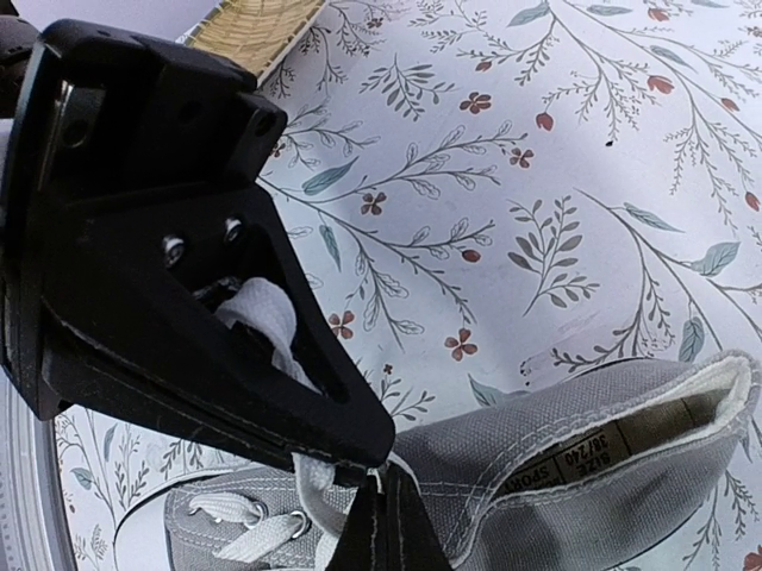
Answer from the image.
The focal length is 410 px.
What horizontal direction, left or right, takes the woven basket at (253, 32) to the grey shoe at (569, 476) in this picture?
right

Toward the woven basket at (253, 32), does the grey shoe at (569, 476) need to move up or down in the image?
up

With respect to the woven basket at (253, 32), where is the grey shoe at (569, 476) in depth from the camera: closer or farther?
closer

